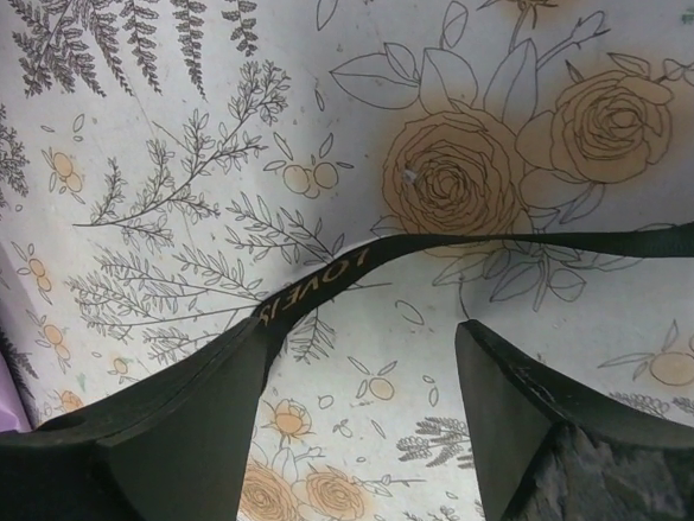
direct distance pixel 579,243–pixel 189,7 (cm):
13.0
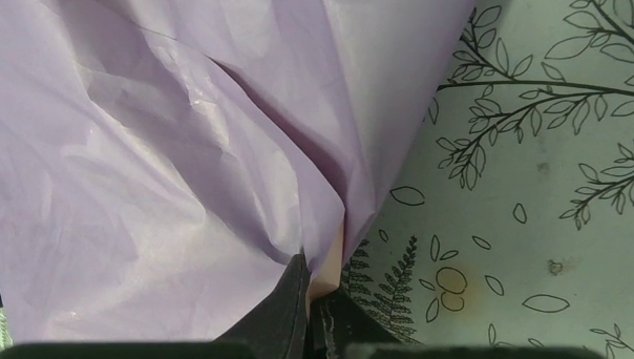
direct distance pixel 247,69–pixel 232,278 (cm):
7.5
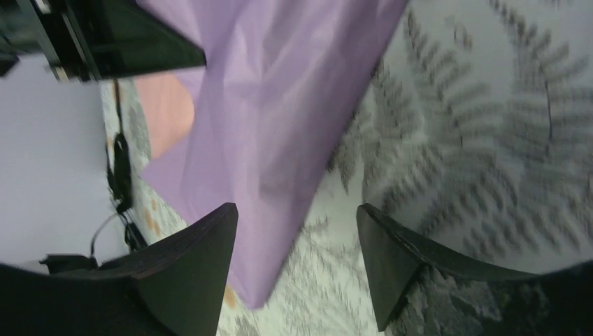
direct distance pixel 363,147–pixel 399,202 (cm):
3.1
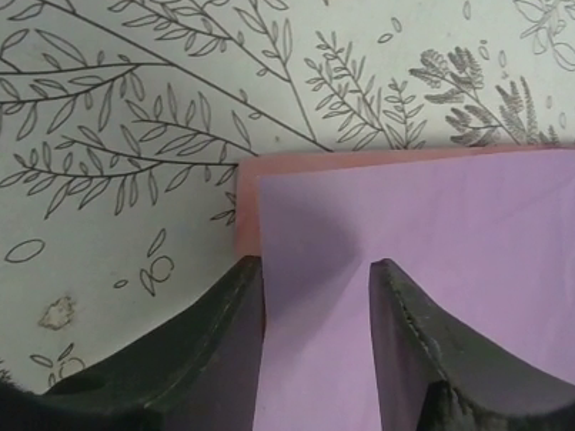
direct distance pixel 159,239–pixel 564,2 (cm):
16.4
